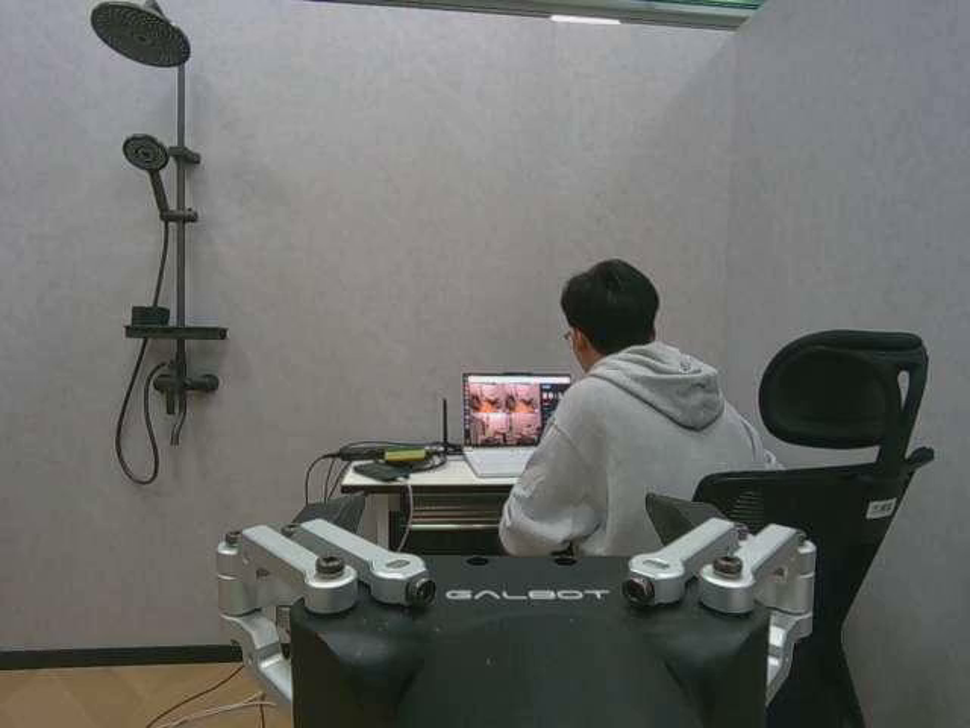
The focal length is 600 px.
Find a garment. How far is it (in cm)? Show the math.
Location: (644, 425)
Edge pixels: (502, 540), (720, 392)
Size in pixels = √((720 − 502)² + (540 − 392)²) = 263 px
True size ≈ 48.9 cm
Distance from the camera = focal length × true size / size in pixels = 600 × 48.9 / 263 = 111.6 cm
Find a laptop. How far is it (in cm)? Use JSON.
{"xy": [506, 408], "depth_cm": 185.4}
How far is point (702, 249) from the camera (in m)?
2.094
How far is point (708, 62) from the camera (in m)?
2.057
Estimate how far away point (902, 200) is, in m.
1.336
